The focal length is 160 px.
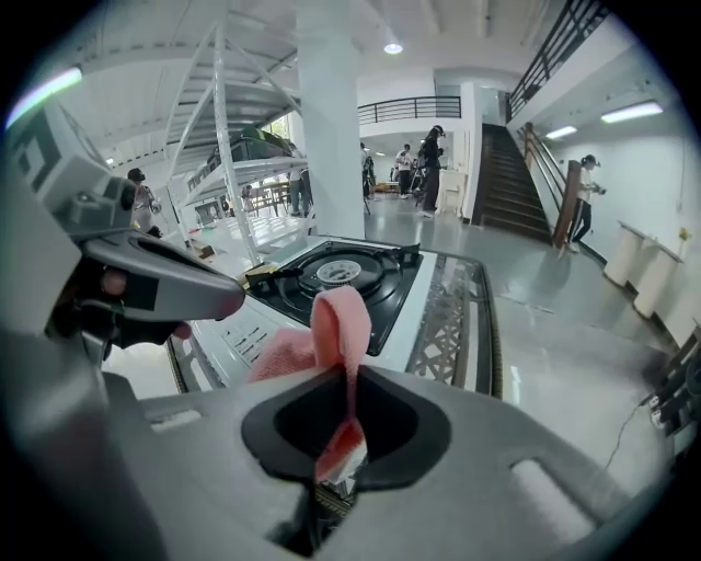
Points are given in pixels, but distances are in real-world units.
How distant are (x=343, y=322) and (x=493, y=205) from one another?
3.175 metres

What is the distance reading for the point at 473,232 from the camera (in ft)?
6.229

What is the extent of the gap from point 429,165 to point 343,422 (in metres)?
3.550

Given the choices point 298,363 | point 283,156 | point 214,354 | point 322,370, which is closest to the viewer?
point 322,370

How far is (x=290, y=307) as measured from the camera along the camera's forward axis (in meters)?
0.190

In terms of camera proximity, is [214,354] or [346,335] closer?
[346,335]

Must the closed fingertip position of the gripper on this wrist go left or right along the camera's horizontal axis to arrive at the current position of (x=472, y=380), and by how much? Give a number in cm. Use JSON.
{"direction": "right", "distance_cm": 16.7}

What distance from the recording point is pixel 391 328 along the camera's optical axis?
0.153 m

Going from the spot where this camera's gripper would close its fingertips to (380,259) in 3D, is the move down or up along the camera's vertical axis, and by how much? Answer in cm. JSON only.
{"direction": "up", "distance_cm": 9.3}

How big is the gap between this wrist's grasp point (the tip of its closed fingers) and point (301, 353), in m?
0.031

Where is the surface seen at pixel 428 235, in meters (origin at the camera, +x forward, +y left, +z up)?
(1.972, -0.985, 0.632)

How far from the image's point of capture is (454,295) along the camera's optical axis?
31.7 cm

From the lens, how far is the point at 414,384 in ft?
0.238

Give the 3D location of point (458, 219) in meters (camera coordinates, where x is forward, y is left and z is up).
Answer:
(2.371, -1.761, 1.070)

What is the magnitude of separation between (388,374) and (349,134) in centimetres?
109.8

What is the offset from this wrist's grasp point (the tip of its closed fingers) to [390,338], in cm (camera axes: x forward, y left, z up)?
(3.7, -4.1, 0.4)

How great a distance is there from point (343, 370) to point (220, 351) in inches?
5.41

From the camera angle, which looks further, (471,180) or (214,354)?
(471,180)

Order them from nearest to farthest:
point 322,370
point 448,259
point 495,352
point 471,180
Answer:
1. point 322,370
2. point 495,352
3. point 448,259
4. point 471,180

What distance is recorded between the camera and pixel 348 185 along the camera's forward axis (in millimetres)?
876

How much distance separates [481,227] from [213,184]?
3.080 meters

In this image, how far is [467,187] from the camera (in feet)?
6.618

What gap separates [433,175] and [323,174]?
275.5 centimetres

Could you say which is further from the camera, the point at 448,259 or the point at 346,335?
the point at 448,259

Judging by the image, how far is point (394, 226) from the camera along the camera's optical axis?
2.338 meters

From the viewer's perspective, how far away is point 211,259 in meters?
2.099

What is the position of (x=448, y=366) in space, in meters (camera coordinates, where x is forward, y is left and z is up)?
(0.199, -0.135, -0.116)
